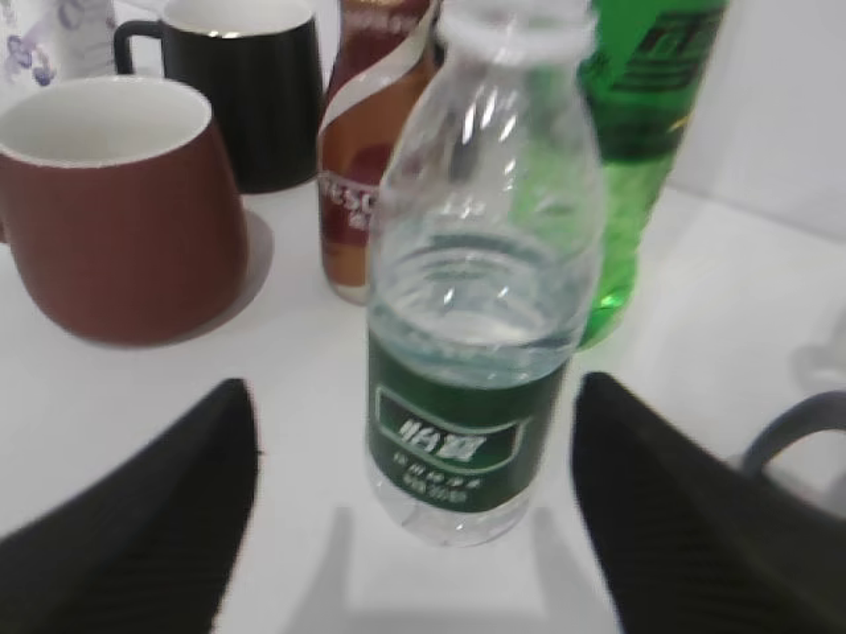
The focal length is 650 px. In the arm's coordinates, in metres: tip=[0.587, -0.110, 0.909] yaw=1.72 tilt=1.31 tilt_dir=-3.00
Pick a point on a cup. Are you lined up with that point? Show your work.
Cup: at (122, 214)
Where the gripper would land, going straight down: (409, 626)
Error right in the image: about -0.101 m
Error up in the image: about 0.117 m
Image right, in the arm's axes = (cos(yaw), sin(yaw)) = (cos(1.72), sin(1.72)) = (-0.149, 0.989)
Image up, in the arm's axes = (-sin(yaw), cos(yaw)) = (-0.989, -0.149)
Move = error right * image right + error up * image up = -0.101 * (-0.149, 0.989) + 0.117 * (-0.989, -0.149) = (-0.101, -0.117) m
Target = tip + move = (0.587, -0.110) + (-0.101, -0.117) = (0.486, -0.227) m
Length of the move = sqrt((-0.101)^2 + (-0.117)^2) = 0.155 m
Lined up (within 0.02 m)? 0.155 >= 0.02, so no
